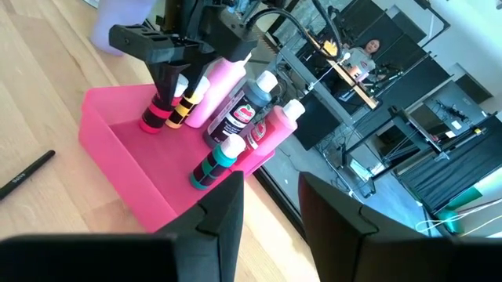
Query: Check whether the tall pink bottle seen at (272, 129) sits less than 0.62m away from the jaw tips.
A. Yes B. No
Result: A. Yes
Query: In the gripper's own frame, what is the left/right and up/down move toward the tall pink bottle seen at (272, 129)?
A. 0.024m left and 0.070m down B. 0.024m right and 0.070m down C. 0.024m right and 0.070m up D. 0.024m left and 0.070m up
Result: B. 0.024m right and 0.070m down
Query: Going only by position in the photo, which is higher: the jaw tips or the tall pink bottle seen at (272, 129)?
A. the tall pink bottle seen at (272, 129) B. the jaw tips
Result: A. the tall pink bottle seen at (272, 129)
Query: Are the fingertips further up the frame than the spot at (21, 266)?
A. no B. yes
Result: B. yes
